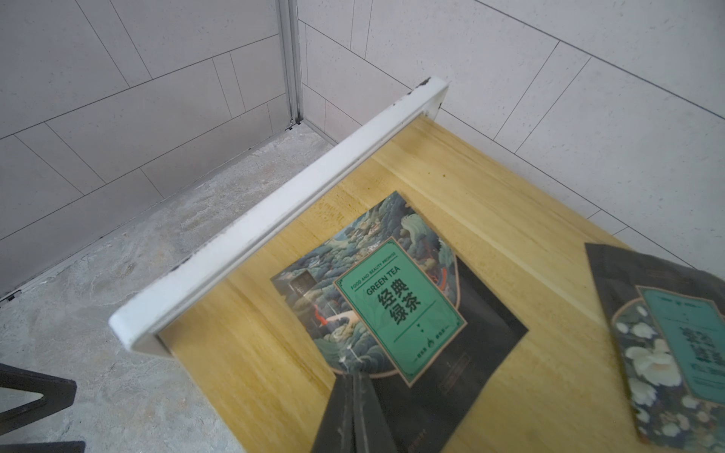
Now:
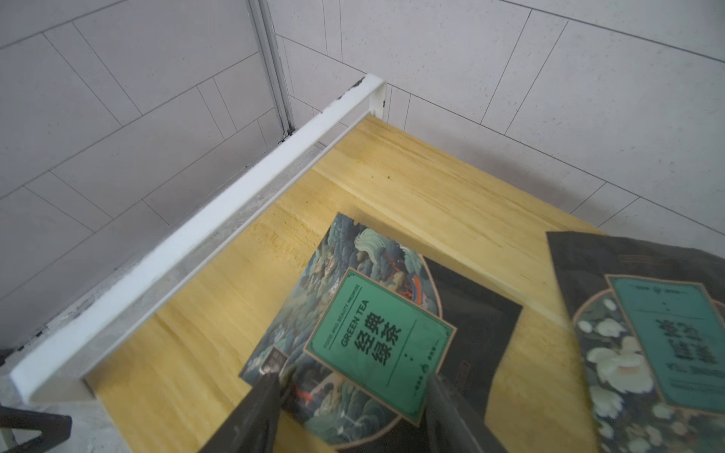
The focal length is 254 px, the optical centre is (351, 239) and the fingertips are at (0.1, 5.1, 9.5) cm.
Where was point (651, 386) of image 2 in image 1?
[680, 381]
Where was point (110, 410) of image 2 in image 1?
[188, 367]
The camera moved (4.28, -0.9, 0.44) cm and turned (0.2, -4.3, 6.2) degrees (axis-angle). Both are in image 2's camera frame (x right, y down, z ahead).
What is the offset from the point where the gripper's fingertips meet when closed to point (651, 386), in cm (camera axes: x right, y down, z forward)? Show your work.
Match in image 1: (680, 381)
Lens distortion: small
Corrected for the turn = (680, 381) rotated by (-0.2, 4.3, -6.2) degrees = (753, 357)
Parallax in x = 753 - 651 = 102 px
Pixels from centre = 753 - 351 = 402 px
Depth = (focal length * move right - pixels from centre * move ahead) / parallax = (254 * 4.28 - 402 * 0.44) / 102 = (1087.12 - 176.88) / 102 = 910.24 / 102 = 8.9 cm
Right of the camera ~ 10.5 cm
Down from the camera ~ 4.8 cm
From the fingertips = (right, down, depth) - fingertips = (10.5, 4.8, 8.9) - (0.1, 5.1, 9.5) = (10.4, -0.3, -0.6) cm
Between the fingers? no
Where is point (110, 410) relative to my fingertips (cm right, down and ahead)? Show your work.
Match in image 1: (188, 367)
Lens distortion: small
Corrected for the turn = (188, 367) rotated by (-0.2, 4.3, -6.2) degrees = (227, 378)
Parallax in x = 227 - 110 = 117 px
Pixels from centre = 227 - 351 = -124 px
Depth = (focal length * move right - pixels from centre * move ahead) / parallax = (254 * 4.28 - (-124) * 0.44) / 117 = (1087.12 - (-54.56)) / 117 = 1141.68 / 117 = 9.8 cm
Right of the camera ~ -9.4 cm
Down from the camera ~ 6.1 cm
From the fingertips = (right, down, depth) - fingertips = (-9.4, 6.1, 9.8) - (0.1, 5.1, 9.5) = (-9.5, 1.0, 0.3) cm
Between the fingers? no
